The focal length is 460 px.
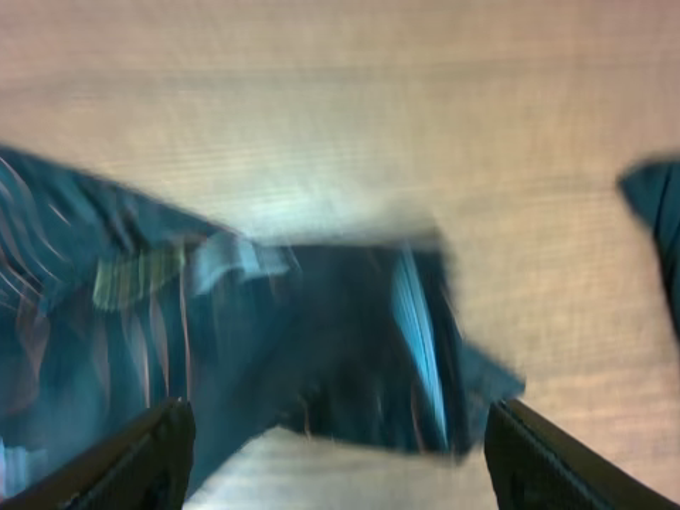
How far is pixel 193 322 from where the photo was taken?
9.85 inches

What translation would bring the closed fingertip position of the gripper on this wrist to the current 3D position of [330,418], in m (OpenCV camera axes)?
(-0.005, 0.055, 0.158)

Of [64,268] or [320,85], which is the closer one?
[64,268]

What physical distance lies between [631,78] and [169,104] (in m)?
0.306

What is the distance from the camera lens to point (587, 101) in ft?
1.001

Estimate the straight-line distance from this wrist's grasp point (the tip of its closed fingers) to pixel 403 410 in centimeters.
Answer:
16.9

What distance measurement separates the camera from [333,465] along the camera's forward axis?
0.837 ft

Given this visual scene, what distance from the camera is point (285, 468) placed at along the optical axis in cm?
25.3

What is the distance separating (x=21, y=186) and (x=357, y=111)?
0.201m

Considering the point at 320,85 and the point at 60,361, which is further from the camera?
the point at 320,85

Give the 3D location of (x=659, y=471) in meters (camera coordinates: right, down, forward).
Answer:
(0.189, 0.128, 0.270)

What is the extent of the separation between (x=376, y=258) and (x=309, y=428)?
0.337ft

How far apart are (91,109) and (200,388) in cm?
18.0

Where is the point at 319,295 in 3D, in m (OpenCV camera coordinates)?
(-0.011, 0.022, 0.257)

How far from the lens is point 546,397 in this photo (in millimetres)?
271

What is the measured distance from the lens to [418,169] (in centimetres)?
28.8

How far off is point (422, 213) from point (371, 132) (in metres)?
0.060

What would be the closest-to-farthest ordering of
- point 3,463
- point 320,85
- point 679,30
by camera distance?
point 3,463
point 320,85
point 679,30

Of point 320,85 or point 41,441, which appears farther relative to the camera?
point 320,85

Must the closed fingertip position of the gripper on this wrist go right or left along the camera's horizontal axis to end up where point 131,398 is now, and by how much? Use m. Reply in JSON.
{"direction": "left", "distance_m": 0.110}

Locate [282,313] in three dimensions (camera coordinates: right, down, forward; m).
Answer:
(-0.032, 0.032, 0.254)

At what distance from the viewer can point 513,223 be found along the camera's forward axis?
28.7cm

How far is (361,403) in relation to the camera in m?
0.252

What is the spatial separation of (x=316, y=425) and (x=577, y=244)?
0.637 ft

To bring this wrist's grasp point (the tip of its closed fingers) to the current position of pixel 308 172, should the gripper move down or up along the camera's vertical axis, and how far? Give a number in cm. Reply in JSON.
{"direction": "up", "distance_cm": 8.5}

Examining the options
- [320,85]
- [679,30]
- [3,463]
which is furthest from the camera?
[679,30]

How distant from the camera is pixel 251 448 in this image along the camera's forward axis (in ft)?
0.830
